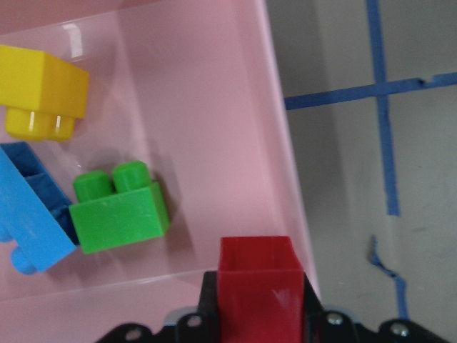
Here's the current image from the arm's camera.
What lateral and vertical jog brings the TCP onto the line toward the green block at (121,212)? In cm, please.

9 cm left, 2 cm up

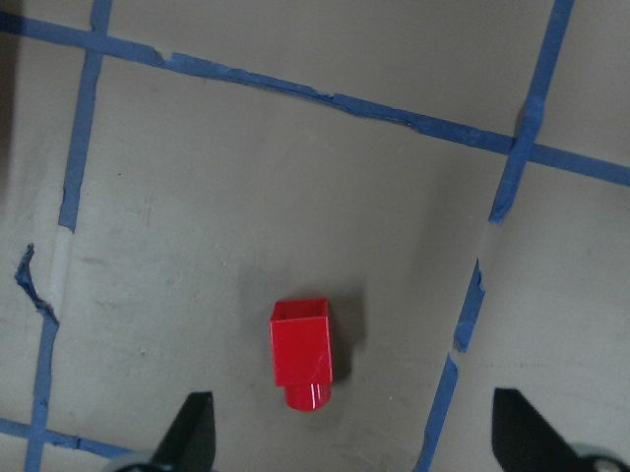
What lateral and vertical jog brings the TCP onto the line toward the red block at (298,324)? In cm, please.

2 cm left, 0 cm up

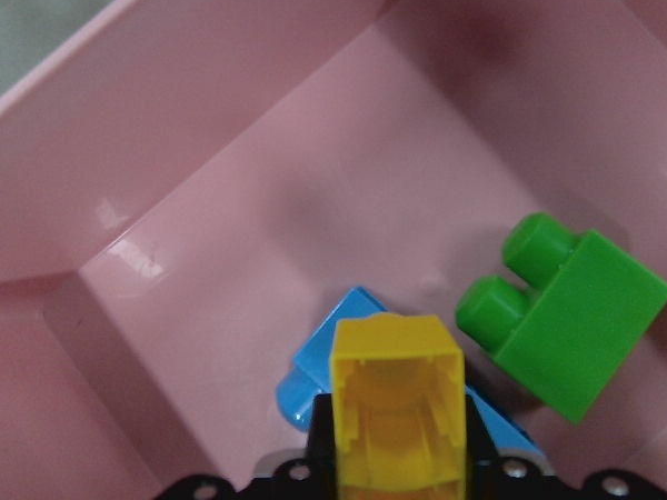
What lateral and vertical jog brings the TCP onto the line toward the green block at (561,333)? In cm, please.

7 cm right, 1 cm up

